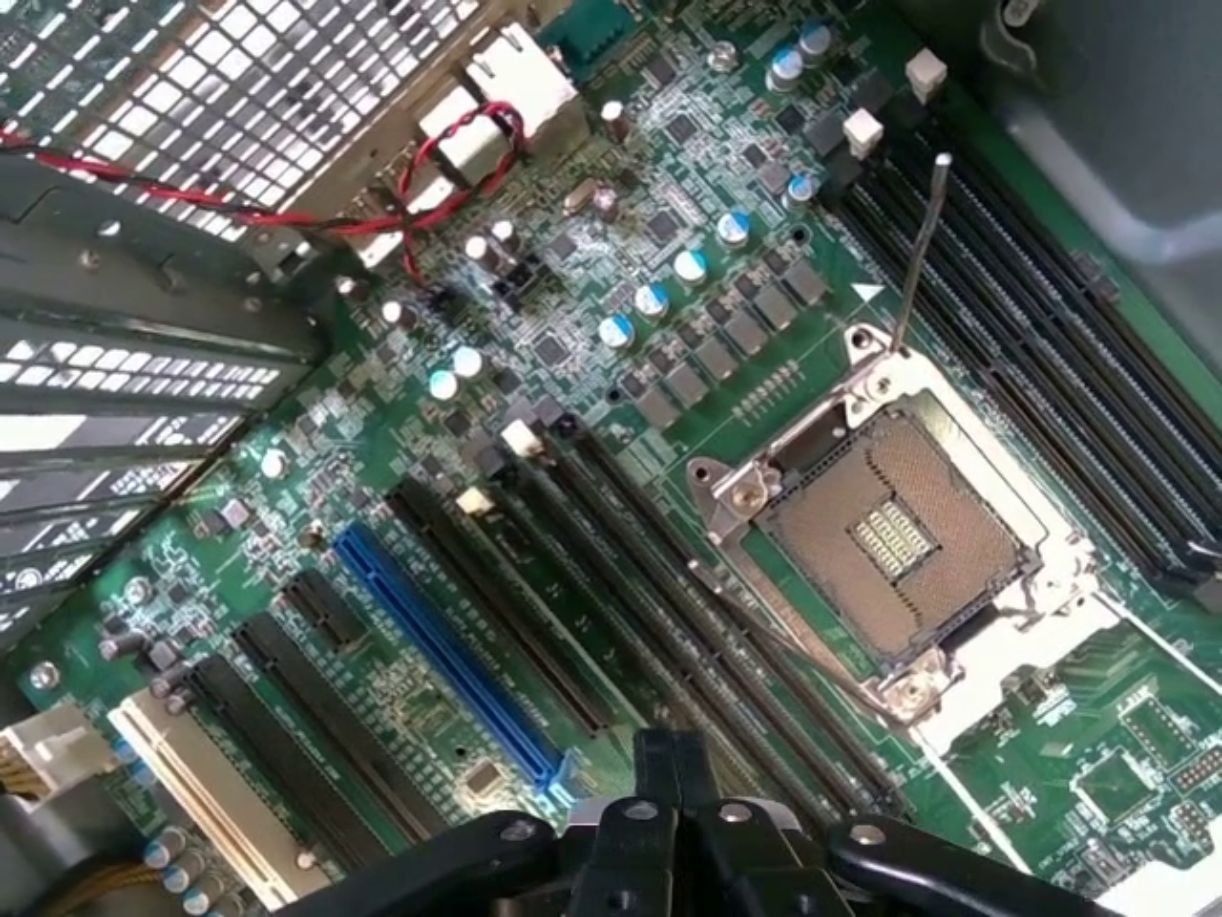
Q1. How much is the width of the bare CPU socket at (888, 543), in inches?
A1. 1.9

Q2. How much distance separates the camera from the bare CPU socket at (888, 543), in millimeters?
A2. 208

